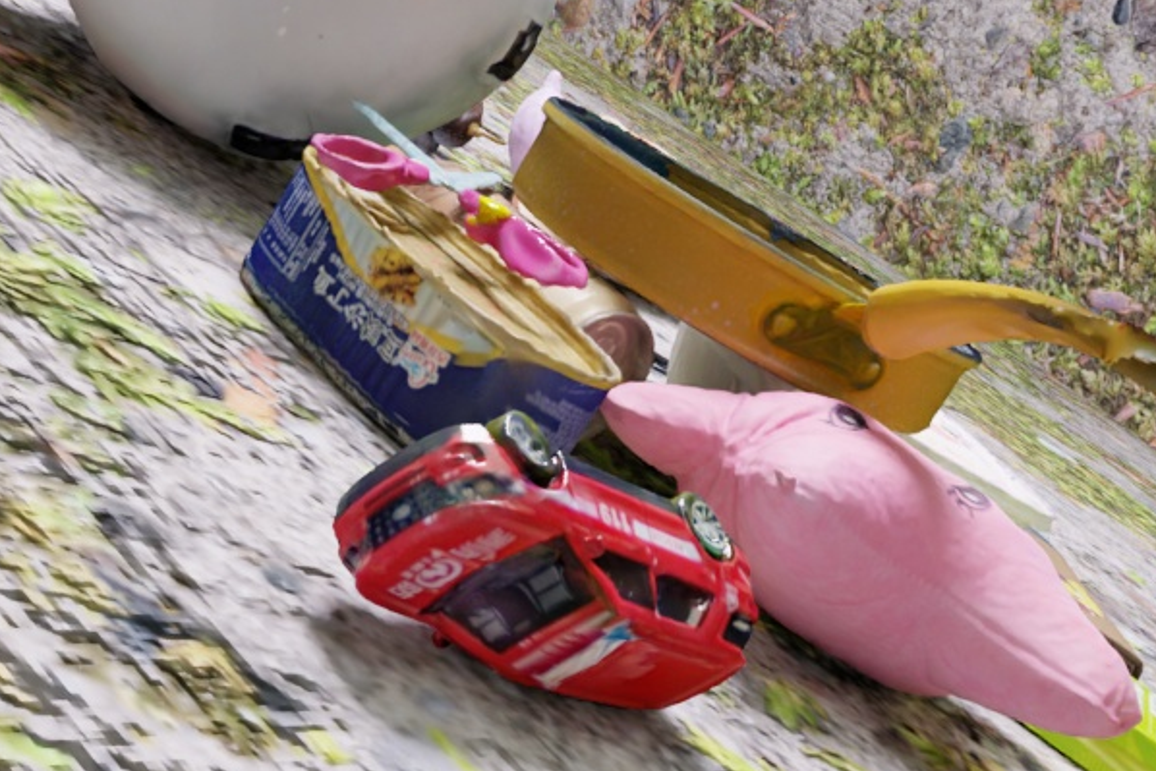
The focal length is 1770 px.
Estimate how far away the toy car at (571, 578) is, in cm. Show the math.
Opposite edges: (362, 476), (746, 662)
Actual size ≈ 10.0 cm
Size in the image = √((746 - 362)² + (662 - 476)²) = 427 px
Distance = focal length × actual size / size in the image = 1770 × 10.0 / 427 = 41.5 cm
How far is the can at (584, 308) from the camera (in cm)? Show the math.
Opposite edges: (440, 188), (588, 440)
Actual size ≈ 10.7 cm
Size in the image = √((588 - 440)² + (440 - 188)²) = 292 px
Distance = focal length × actual size / size in the image = 1770 × 10.7 / 292 = 64.9 cm
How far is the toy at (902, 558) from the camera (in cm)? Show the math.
Opposite edges: (622, 384), (1131, 728)
Actual size ≈ 20.0 cm
Size in the image = √((1131 - 622)² + (728 - 384)²) = 614 px
Distance = focal length × actual size / size in the image = 1770 × 20.0 / 614 = 57.7 cm
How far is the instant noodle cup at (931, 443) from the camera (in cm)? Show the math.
Opposite edges: (669, 350), (1047, 504)
Actual size ≈ 18.4 cm
Size in the image = √((1047 - 669)² + (504 - 350)²) = 408 px
Distance = focal length × actual size / size in the image = 1770 × 18.4 / 408 = 79.8 cm
